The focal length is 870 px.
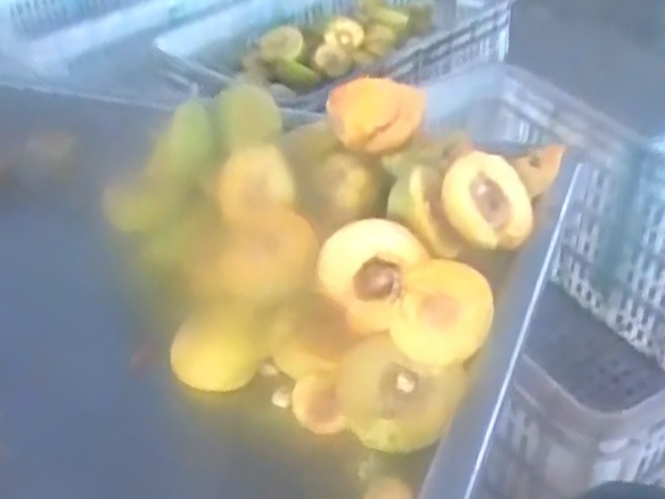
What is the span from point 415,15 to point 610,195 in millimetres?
661

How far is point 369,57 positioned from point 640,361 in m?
0.574

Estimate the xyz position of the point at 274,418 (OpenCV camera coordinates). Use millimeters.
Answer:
(-33, 97, 498)

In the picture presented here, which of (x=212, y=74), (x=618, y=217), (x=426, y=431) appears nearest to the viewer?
(x=426, y=431)

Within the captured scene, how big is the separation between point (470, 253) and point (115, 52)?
0.898 metres

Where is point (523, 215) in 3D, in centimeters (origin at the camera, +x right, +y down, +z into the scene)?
(12.1, -2.1, 54.6)

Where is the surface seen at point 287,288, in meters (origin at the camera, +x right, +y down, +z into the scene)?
(-0.026, 0.023, 0.514)

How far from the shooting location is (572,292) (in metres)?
1.104

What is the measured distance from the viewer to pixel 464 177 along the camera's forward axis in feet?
1.757

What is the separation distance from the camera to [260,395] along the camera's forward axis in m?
0.517

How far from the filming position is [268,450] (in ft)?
1.575

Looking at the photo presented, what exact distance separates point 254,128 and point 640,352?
635 mm

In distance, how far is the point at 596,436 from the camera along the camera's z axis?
0.673 metres

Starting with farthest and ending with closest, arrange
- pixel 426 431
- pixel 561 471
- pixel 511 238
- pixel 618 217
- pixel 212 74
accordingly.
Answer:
pixel 212 74 > pixel 618 217 > pixel 561 471 > pixel 511 238 > pixel 426 431

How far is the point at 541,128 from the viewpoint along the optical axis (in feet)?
3.355

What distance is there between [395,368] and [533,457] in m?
0.303

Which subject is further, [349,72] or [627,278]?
[349,72]

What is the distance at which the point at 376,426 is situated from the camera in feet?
1.519

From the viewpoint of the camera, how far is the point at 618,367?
3.440ft

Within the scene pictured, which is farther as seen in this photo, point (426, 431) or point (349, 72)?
point (349, 72)

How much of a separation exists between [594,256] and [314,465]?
0.700 metres

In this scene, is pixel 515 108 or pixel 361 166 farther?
pixel 515 108

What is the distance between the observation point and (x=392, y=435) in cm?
46.1
